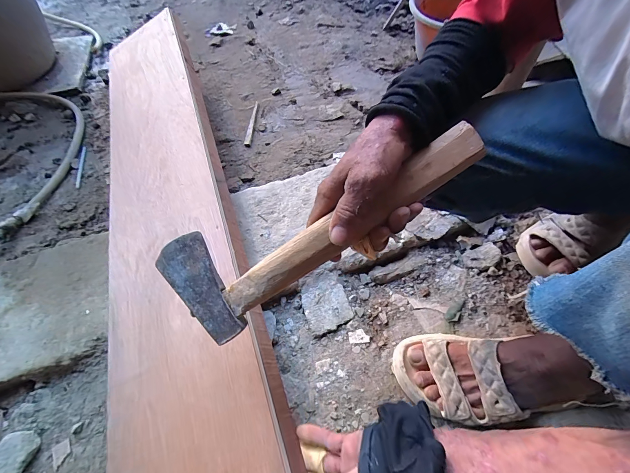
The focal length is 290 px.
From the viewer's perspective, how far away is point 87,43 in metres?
1.26

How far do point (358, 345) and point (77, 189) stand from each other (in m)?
0.80

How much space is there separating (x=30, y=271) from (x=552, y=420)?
90.4 cm

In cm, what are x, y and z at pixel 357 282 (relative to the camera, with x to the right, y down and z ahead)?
(7.7, 8.5, 52.9)

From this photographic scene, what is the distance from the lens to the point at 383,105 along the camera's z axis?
276mm

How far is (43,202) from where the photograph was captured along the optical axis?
2.358 ft

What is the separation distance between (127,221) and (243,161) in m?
0.32

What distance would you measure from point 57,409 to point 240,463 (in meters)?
0.36

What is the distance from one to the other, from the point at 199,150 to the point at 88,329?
1.217 feet

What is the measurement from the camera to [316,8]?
1.32 m

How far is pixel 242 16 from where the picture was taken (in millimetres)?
1305

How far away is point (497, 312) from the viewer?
48.6 centimetres

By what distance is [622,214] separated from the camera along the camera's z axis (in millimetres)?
454

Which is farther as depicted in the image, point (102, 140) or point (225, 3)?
point (225, 3)

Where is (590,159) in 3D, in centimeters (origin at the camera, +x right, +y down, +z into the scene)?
(27.8, -7.8, 29.3)

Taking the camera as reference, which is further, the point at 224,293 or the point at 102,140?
the point at 102,140

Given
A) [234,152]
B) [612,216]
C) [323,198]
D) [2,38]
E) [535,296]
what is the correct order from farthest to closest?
[2,38] → [234,152] → [612,216] → [323,198] → [535,296]

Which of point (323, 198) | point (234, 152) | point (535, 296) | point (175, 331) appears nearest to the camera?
point (535, 296)

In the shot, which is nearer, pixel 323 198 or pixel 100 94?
pixel 323 198

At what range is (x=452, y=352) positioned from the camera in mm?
416

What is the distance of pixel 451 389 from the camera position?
0.39 m

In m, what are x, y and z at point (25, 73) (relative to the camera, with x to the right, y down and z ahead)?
(-1.068, -0.602, 1.072)

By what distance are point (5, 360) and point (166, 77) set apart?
678mm
